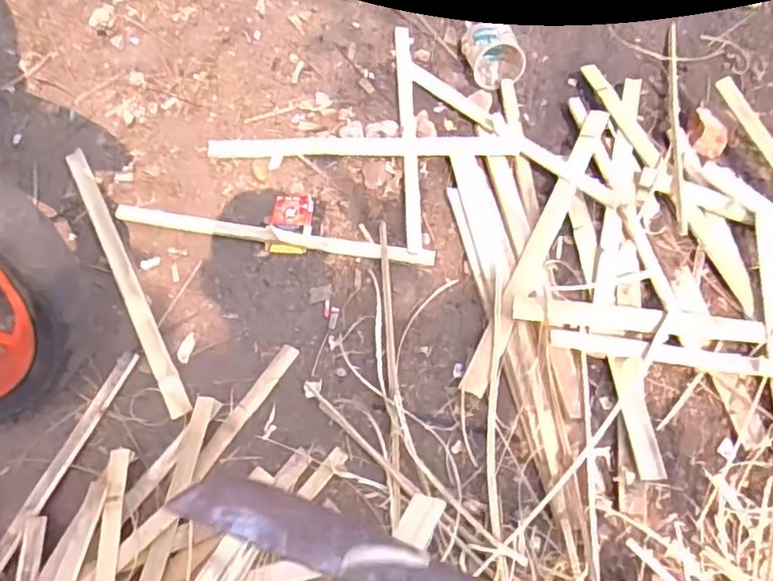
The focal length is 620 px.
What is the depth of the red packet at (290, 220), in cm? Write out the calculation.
Endpoints: (289, 194), (289, 254)
True size ≈ 9.4 cm
Size in the image = 254 − 194 = 60 px
Distance = focal length × true size ÷ size in the image = 620 × 9.4 ÷ 60 = 97.1 cm
